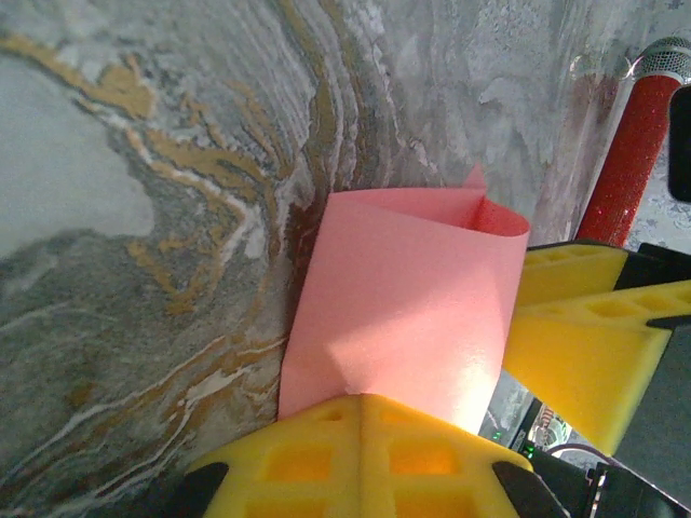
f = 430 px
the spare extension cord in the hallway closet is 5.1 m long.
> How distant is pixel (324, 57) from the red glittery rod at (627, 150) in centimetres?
40.0
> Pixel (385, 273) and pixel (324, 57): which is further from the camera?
pixel (385, 273)
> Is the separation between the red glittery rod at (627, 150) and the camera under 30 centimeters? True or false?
false
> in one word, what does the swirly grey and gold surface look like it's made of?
marble
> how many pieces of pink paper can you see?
just one
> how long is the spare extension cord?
the spare extension cord is 5.1 m long.
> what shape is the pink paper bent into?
a loose, open roll
